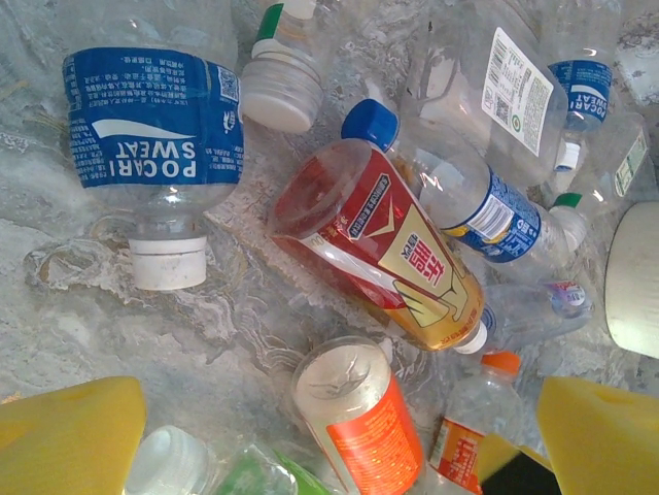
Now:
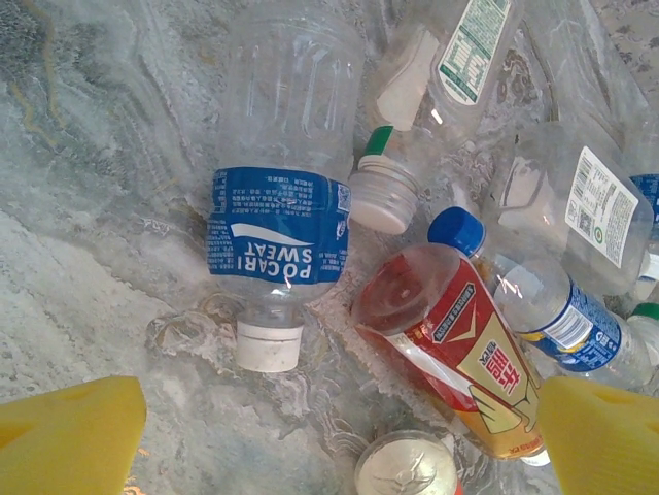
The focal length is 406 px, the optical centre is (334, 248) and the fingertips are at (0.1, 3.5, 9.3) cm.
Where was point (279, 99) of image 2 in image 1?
out of view
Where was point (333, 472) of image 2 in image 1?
[271, 388]
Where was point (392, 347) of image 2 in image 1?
[314, 254]
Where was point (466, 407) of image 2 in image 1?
[395, 305]
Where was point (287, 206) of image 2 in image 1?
[156, 93]
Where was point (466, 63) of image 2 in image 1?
out of view
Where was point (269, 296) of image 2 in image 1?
[154, 203]
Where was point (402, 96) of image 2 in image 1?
out of view
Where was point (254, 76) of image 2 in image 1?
out of view
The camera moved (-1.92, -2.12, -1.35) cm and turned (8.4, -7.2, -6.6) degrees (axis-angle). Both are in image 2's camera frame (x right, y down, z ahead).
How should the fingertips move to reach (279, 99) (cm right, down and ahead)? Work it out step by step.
In image 1: out of view, so can't triangulate
Estimated depth ≈ 17.3 cm
Right of the camera = (x - centre x) * depth / focal length = (279 - 334) * 17.3 / 406 = -2.3 cm
Down from the camera = (y - centre y) * depth / focal length = (99 - 248) * 17.3 / 406 = -6.3 cm
From the fingertips = (right, down, depth) - fingertips = (-2.3, -6.3, 17.3) - (0.1, 3.5, 9.3) = (-2.4, -9.8, 8.0) cm
Between the fingers? no
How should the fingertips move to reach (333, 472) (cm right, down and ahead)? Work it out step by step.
In image 1: (271, 388)
Lens distortion: small
Corrected for the turn = (271, 388) rotated by (-8.4, 7.2, 6.6) degrees = (300, 450)
Shift in x = 300 - 333 = -33 px
Pixels from centre = 300 - 334 = -34 px
Depth = (focal length * move right - pixels from centre * move ahead) / shift = (406 * (-1.92) - (-34) * (-1.35)) / (-33) = (-779.52 - 45.9) / (-33) = -825.42 / (-33) = 25.0 cm
Right of the camera ≈ -0.1 cm
Down from the camera ≈ 14.0 cm
From the fingertips = (right, down, depth) - fingertips = (-0.1, 14.0, 25.0) - (0.1, 3.5, 9.3) = (-0.2, 10.5, 15.7) cm
Between the fingers? no
